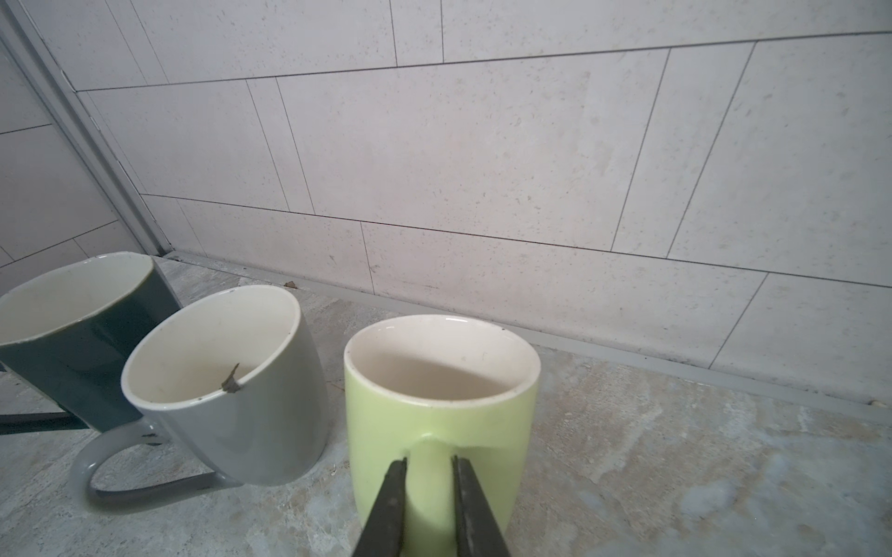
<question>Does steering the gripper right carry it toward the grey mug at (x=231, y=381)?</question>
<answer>no</answer>
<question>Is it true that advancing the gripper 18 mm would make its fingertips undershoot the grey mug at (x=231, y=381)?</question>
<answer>yes</answer>
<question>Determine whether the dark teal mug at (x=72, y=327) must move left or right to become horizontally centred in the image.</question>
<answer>right</answer>
